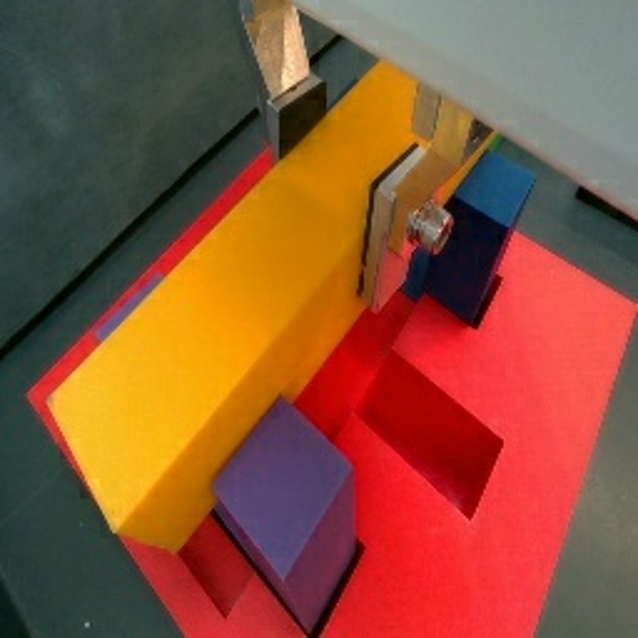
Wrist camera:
Prompt: How much distance separates the camera from the point at (472, 193)? Use cm. Digits only.
Response: 17.0

Prompt: The point at (235, 158) or the point at (544, 609), farther from camera?
Response: point at (235, 158)

Prompt: Find the distance between the point at (609, 542) and the camera. Use cm. Digits only.
Response: 20.6

Prompt: Please tell me the depth of the point at (434, 586) as seen from the camera. Use cm. Digits only.
Response: 15.4

Prompt: does the point at (537, 365) sit closer to the lens than the point at (345, 128) does
Answer yes or no.
Response: No.

Prompt: How far are the point at (345, 128) and the point at (235, 158) from each other? Use cm. Digits only.
Response: 24.3

